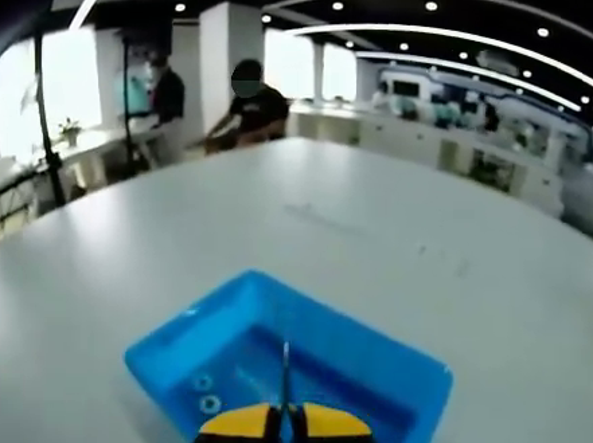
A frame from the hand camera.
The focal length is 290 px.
Input: what is distance of the container located at (362, 372) to the camera
Give it in centimetres. Tell me briefly.
Output: Maybe 17.3 cm.
Input: What's the as-the-crow-flies distance from the container located at (362, 372) to the spot at pixel (45, 203)? Give it in centimetres. Tell me briefly.
Output: My estimate is 240.6 cm.
Input: In this image, which is closer: the spot at pixel (240, 353) or the spot at pixel (381, 420)? Tell me briefly.
Output: Going with the spot at pixel (381, 420).
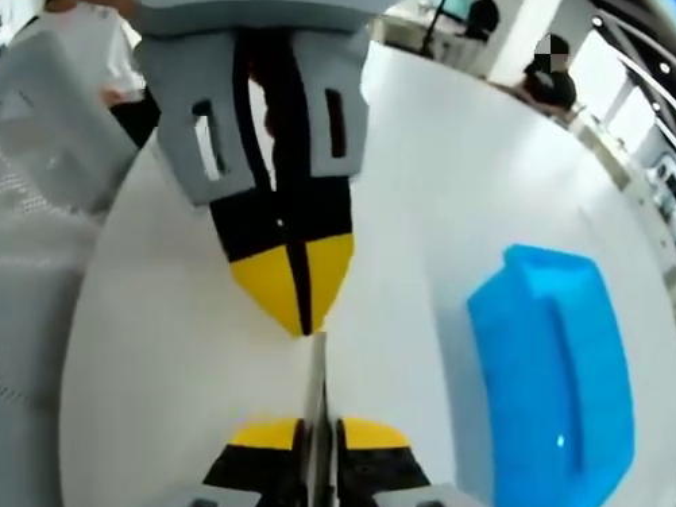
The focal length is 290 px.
Input: what is distance of the tweezers located at (317, 379) to the camera
Give it in centimetres. Tell me briefly.
Output: Maybe 12.9 cm.
Input: What's the as-the-crow-flies distance from the tweezers located at (317, 379) to the spot at pixel (520, 148)? Give it in centimetres. Tell me briefly.
Output: My estimate is 45.1 cm.
Input: In this image, which is closer: the spot at pixel (186, 219) or the spot at pixel (331, 278)? Tell me briefly.
Output: Going with the spot at pixel (331, 278).
